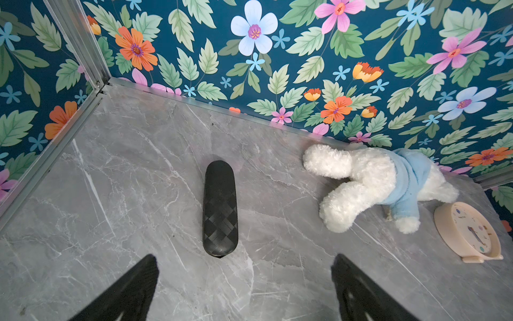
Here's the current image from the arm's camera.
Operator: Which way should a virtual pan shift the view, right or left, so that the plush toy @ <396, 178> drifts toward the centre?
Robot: right
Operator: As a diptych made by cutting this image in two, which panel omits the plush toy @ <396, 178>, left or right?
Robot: left
